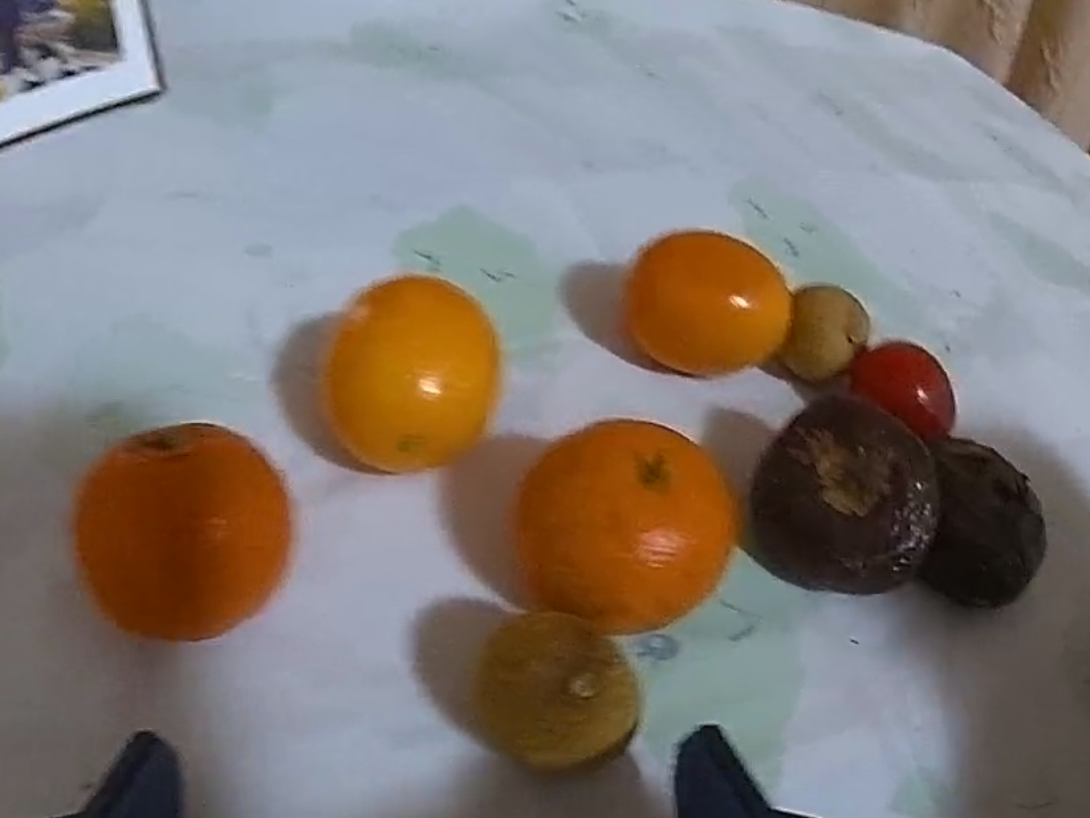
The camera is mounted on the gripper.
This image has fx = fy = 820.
If each half of the frame held a separate inventory, which half's inventory, right or left, would be missing the red tomato at (903, 387)? left
Would the red tomato at (903, 387) sit on the right once the photo is rotated through 180 degrees? no
